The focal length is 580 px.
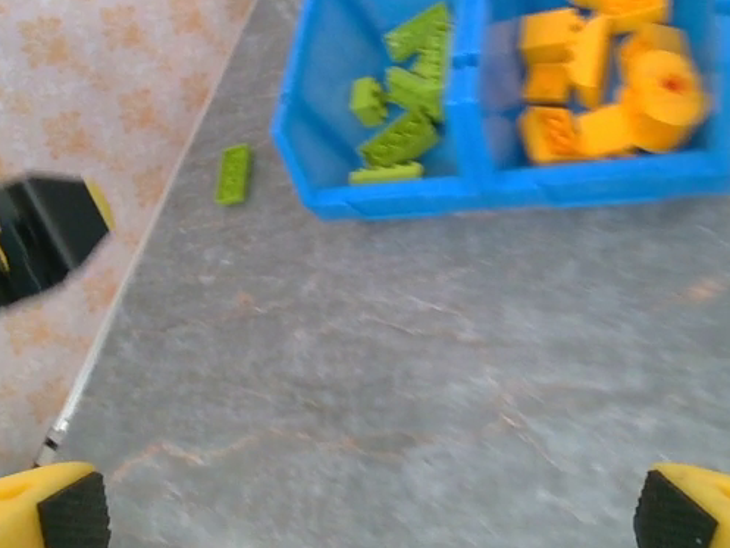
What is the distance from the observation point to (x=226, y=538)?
1.532ft

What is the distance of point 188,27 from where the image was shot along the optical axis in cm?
72.9

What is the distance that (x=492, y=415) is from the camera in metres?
0.398

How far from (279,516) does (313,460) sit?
0.051 metres

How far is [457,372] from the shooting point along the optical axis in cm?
42.1

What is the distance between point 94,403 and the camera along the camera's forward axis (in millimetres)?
599

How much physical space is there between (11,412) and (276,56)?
1.648 feet

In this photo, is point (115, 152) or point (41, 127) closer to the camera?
point (41, 127)

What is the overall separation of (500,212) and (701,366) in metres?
0.177

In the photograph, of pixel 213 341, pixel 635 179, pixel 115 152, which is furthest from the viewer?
pixel 115 152

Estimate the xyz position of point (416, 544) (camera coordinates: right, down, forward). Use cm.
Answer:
(3.5, 18.6, 39.3)

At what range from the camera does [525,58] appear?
0.456m

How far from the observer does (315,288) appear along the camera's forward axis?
0.511 metres

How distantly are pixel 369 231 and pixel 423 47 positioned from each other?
176 millimetres

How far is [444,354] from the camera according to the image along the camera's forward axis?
431mm

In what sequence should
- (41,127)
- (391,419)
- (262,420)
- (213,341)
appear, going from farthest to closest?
(41,127) > (213,341) > (262,420) > (391,419)

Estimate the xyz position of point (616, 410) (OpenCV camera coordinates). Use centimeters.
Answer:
(15.9, 8.7, 36.2)

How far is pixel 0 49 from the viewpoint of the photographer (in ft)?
1.857

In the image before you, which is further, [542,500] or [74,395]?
[74,395]

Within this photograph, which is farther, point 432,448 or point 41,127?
point 41,127

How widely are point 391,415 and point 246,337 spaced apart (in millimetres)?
168

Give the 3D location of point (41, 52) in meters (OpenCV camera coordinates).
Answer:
(-0.338, -0.232, 0.597)

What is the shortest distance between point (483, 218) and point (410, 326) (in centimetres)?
10.4
